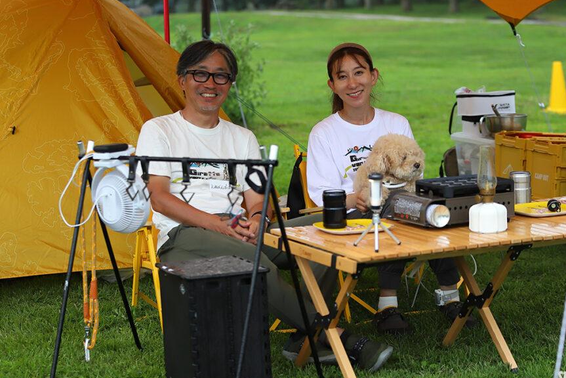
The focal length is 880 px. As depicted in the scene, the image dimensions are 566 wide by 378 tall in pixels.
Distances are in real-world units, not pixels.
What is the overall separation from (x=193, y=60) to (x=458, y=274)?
5.20 ft

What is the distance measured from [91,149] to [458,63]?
1705cm

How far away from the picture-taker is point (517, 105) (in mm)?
13196

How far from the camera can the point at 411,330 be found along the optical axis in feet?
13.2

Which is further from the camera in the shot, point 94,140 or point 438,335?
point 94,140

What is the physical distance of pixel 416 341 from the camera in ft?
12.8

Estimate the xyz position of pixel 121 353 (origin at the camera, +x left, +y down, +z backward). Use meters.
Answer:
(0.70, 0.71, -3.83)

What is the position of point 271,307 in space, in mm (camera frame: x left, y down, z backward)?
(47, 471, -3516)

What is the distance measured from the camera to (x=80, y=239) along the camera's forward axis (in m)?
4.75

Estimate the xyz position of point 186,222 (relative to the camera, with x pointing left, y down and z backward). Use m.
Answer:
(0.41, 0.14, -3.80)

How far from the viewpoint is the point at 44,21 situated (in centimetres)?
495

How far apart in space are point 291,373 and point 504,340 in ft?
2.83

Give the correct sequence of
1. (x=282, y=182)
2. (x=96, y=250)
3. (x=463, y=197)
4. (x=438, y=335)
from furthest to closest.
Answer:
1. (x=282, y=182)
2. (x=96, y=250)
3. (x=438, y=335)
4. (x=463, y=197)

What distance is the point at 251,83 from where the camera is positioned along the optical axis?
38.1ft

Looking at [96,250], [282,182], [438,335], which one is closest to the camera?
[438,335]

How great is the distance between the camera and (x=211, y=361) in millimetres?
3174

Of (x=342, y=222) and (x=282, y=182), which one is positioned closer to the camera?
(x=342, y=222)

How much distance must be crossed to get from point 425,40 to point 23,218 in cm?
2023

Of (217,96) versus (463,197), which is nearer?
(463,197)

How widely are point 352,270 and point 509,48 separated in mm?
19469

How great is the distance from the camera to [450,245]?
10.0ft

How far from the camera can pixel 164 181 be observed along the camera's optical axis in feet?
12.6

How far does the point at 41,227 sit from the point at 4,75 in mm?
860
